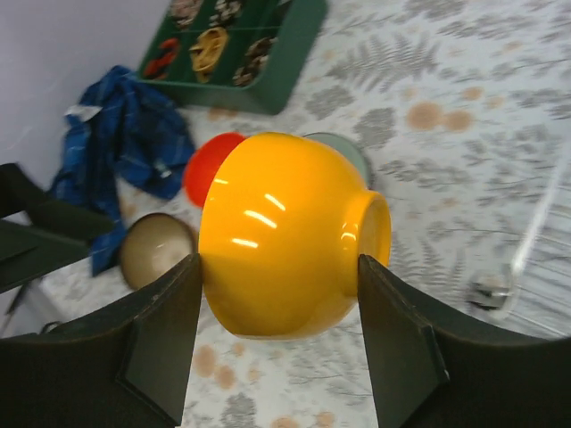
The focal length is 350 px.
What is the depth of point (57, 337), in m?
0.064
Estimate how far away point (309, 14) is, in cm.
51.6
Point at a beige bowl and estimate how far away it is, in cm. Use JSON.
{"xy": [159, 240], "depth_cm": 51.4}
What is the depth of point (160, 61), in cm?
65.2
